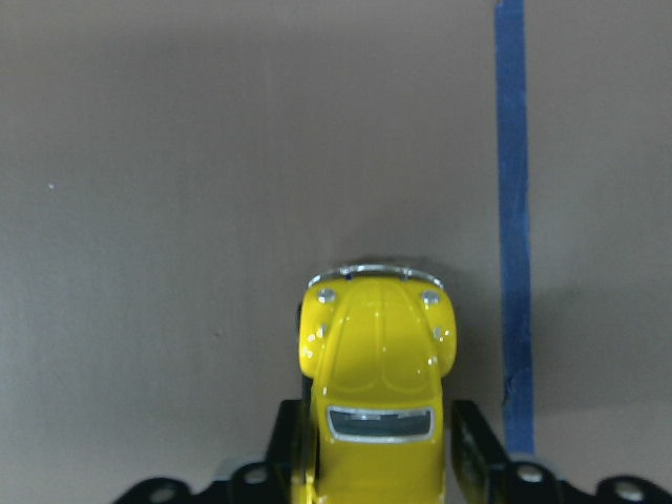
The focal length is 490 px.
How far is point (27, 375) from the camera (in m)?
0.168
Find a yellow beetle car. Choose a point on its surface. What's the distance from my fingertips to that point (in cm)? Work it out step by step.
Where the fingertips would meet: pixel (376, 428), depth ≈ 16.0 cm
Yellow beetle car: pixel (376, 324), depth ≈ 14.2 cm
Ahead = object depth − fingertip depth = 14.2 − 16.0 = -1.8 cm
Right of the fingertips ≈ -0.1 cm
Down from the fingertips ≈ -3.7 cm
Distance = √(ahead² + right² + down²) = √((-1.8)² + (-0.1)² + (-3.7)²) = 4.1 cm
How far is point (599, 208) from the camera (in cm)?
16.9
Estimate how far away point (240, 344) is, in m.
0.169
